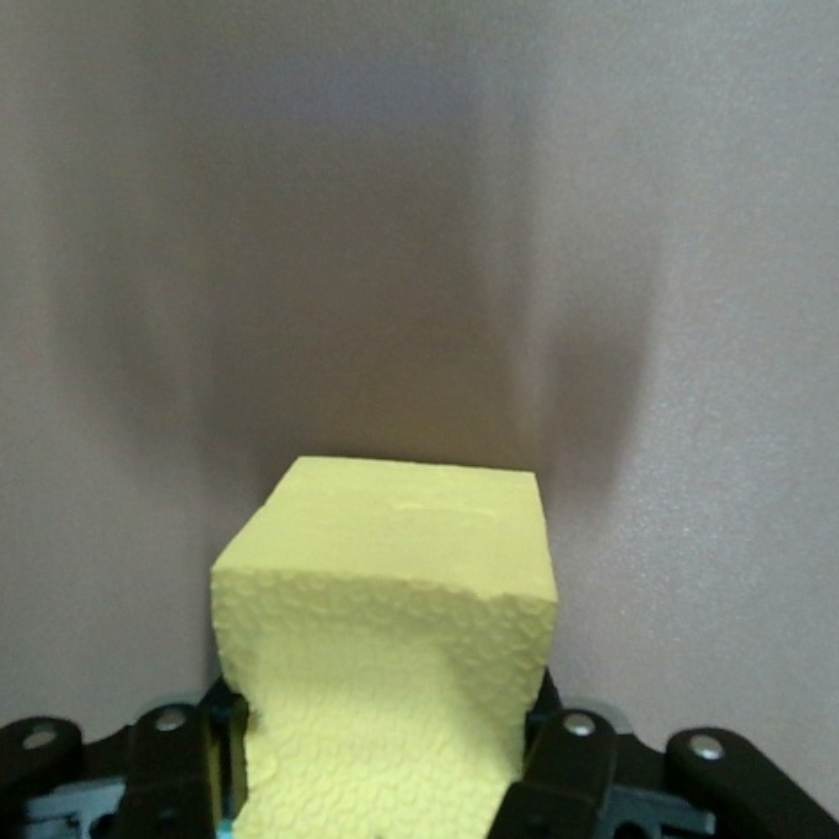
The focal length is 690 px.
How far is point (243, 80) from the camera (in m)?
0.152
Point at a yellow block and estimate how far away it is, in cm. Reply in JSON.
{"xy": [384, 595], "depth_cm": 11.3}
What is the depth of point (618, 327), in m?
0.157
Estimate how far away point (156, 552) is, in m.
0.193
